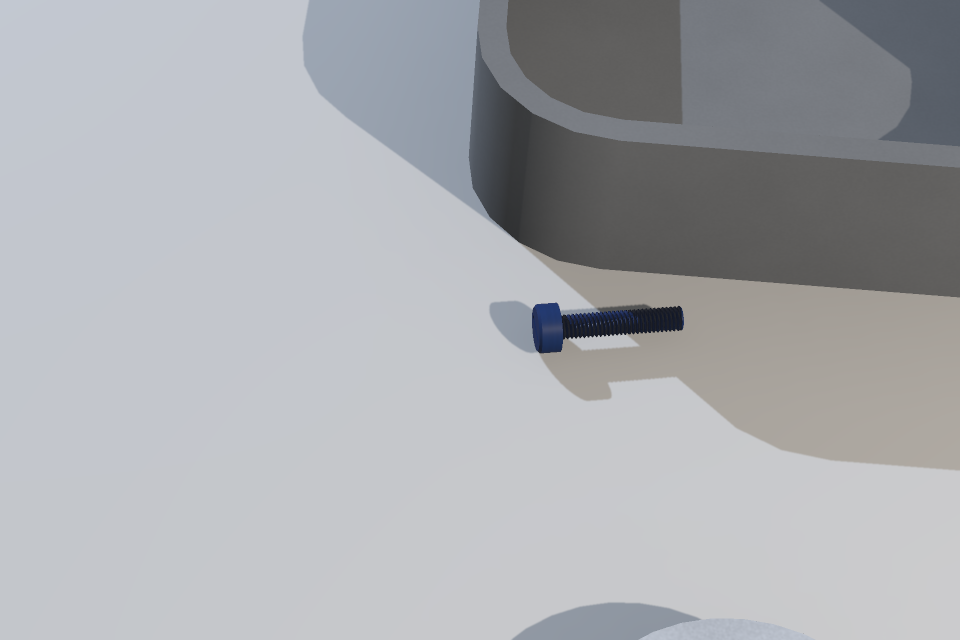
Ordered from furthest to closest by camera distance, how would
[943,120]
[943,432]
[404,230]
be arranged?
[943,120], [404,230], [943,432]

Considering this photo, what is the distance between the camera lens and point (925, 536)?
378mm

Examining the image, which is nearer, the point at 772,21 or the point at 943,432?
the point at 943,432

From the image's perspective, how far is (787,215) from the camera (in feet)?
1.32

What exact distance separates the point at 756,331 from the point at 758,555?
62 mm

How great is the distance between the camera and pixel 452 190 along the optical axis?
435mm

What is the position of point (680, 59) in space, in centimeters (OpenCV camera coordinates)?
(5.3, -6.9, 46.5)

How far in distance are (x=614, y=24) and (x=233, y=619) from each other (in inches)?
7.97

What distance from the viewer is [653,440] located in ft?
1.28

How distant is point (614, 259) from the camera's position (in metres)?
0.42

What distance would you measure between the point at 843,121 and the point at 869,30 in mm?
38

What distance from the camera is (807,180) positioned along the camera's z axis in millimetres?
394

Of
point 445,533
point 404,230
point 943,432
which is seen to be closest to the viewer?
point 445,533

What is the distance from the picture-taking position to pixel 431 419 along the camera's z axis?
1.282 ft

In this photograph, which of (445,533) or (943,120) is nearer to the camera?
(445,533)

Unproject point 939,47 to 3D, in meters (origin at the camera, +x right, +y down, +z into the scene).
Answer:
(0.125, -0.074, 0.474)

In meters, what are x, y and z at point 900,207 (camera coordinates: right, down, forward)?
(0.096, -0.026, 0.399)

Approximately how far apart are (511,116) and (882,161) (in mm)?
84

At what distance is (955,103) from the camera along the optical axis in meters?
0.46

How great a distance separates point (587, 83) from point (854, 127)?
70 mm

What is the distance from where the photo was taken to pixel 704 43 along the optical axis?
470mm

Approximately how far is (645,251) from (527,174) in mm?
34

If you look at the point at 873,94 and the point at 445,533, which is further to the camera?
the point at 873,94
